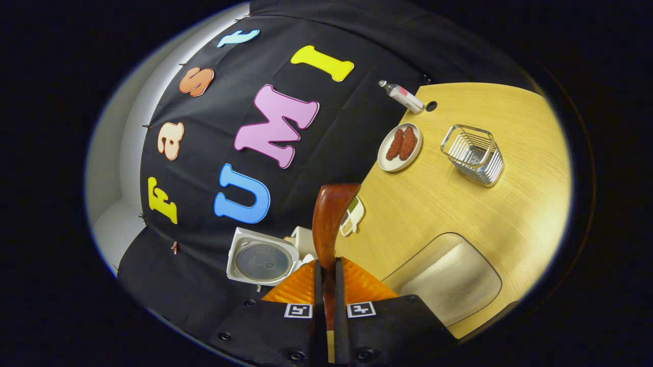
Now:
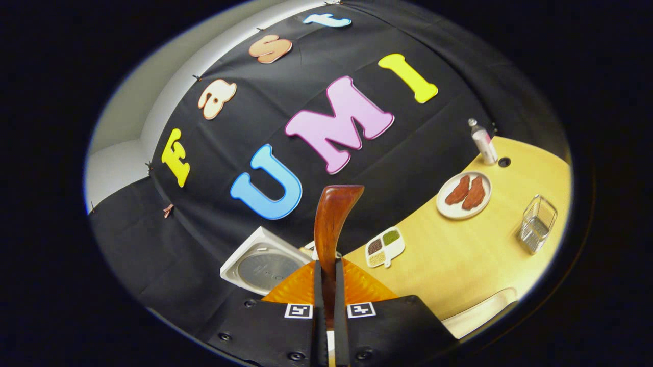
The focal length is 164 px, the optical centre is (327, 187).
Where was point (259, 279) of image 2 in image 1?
[255, 270]
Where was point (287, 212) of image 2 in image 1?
[265, 212]
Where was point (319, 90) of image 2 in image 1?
[248, 104]
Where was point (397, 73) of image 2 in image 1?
[310, 64]
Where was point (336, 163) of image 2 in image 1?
[285, 158]
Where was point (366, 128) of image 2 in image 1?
[298, 121]
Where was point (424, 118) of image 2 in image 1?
[349, 92]
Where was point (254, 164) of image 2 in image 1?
[223, 183]
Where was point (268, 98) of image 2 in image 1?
[211, 126]
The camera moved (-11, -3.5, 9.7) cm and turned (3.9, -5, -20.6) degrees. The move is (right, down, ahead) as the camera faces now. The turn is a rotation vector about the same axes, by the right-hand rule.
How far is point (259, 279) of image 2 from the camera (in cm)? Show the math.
In image 1: (255, 270)
Lens distortion: too large to triangulate
Estimated depth ≈ 34.8 cm
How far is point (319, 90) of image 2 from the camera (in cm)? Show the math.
In image 1: (248, 104)
Lens distortion: too large to triangulate
Estimated depth ≈ 54.8 cm
